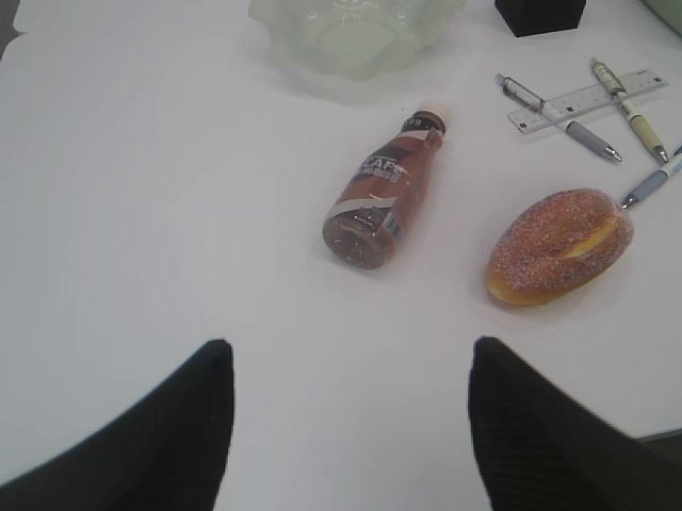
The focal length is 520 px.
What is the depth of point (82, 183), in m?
0.482
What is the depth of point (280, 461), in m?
0.331
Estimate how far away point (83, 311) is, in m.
0.402
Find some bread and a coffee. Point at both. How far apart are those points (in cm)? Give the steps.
Bread: pixel (556, 246), depth ≈ 34.9 cm
Coffee: pixel (383, 203), depth ≈ 37.6 cm
Gap in the image plane ≈ 11.7 cm
Depth gap = 37.6 − 34.9 = 2.7 cm
Straight-line distance = √(gap in the image plane² + depth gap²) = √(11.7² + 2.7²) = 12.0 cm
